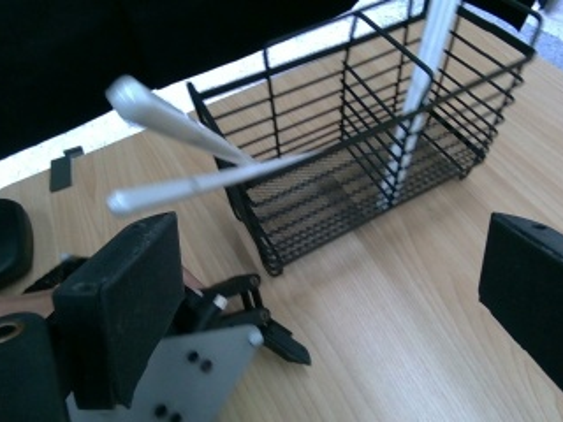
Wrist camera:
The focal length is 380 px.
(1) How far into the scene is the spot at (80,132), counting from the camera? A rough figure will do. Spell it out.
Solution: One hundred thirty-three centimetres.
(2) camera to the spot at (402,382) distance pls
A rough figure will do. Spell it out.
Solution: Twenty-five centimetres.
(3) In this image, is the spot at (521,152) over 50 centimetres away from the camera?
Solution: No.
